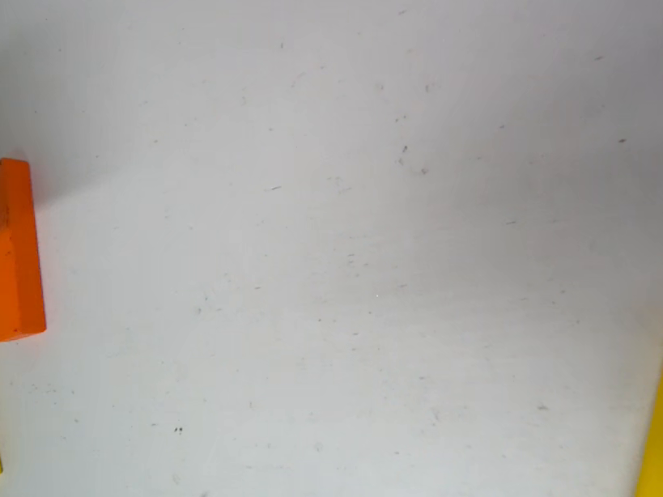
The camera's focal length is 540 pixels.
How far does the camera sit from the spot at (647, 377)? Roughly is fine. Its depth is about 16 cm.
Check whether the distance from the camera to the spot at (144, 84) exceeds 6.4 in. yes
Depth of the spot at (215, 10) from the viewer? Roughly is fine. Roughly 24 cm from the viewpoint.
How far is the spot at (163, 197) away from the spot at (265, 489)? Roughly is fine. It's about 13 cm.
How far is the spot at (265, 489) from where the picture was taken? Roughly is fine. The depth is 22 cm.
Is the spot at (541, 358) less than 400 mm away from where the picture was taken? yes
